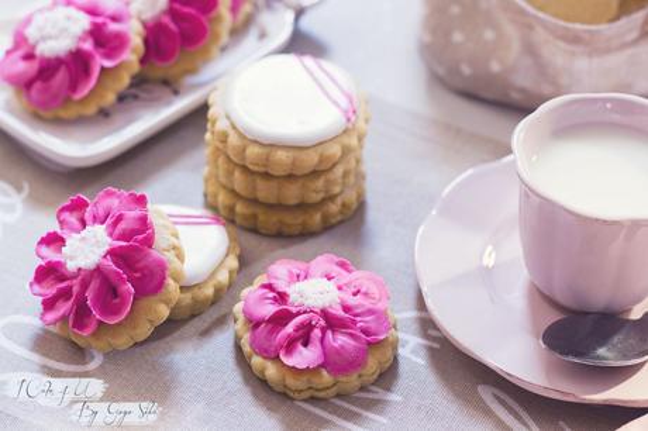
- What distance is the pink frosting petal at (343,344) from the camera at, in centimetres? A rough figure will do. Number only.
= 55
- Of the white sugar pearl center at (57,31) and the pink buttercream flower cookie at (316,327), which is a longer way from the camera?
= white sugar pearl center
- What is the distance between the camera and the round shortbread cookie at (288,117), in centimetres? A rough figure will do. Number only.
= 61
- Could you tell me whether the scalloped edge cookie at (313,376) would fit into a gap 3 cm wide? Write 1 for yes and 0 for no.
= 0
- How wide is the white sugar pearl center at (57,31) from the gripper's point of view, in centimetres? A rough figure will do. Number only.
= 3
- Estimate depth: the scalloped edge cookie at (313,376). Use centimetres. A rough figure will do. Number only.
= 55
